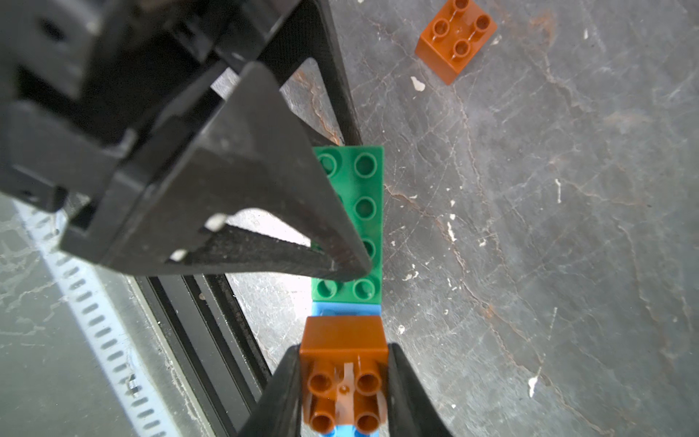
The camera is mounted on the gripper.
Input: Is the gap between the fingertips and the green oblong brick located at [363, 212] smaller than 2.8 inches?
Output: yep
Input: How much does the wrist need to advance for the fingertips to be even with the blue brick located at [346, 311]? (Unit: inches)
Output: The blue brick located at [346, 311]: 0.7 inches.
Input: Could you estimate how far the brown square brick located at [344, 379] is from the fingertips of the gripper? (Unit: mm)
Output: I estimate 8 millimetres.
